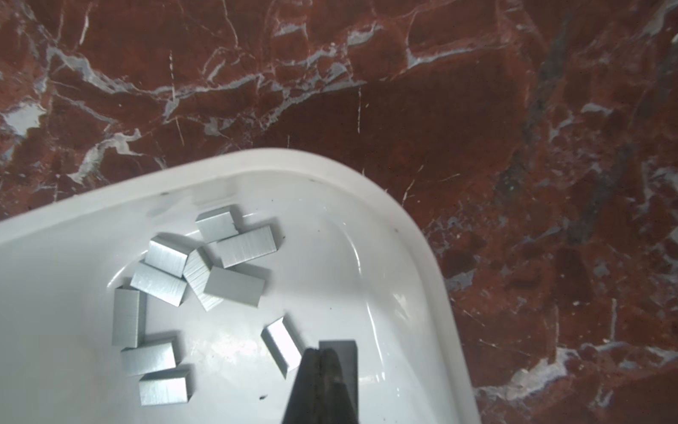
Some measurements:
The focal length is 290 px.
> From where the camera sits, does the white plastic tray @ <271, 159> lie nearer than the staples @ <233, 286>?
yes
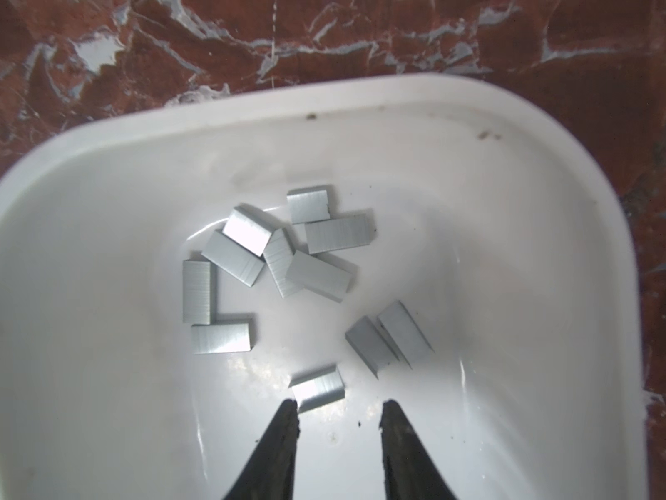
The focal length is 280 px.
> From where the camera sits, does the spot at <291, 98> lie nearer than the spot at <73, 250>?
yes
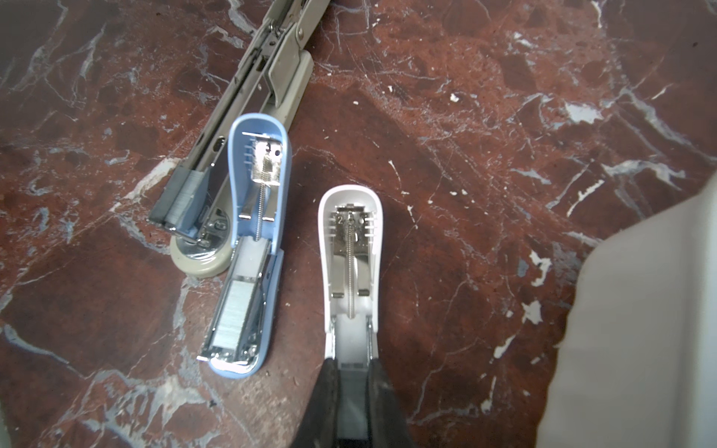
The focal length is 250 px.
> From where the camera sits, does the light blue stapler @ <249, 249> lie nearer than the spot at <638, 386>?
no
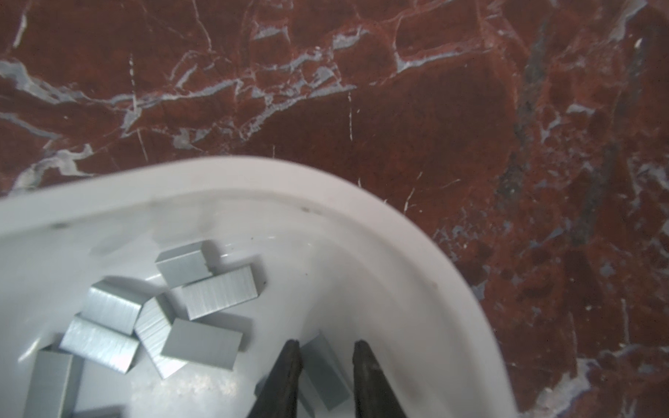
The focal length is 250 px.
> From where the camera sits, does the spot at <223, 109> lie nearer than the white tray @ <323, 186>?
no
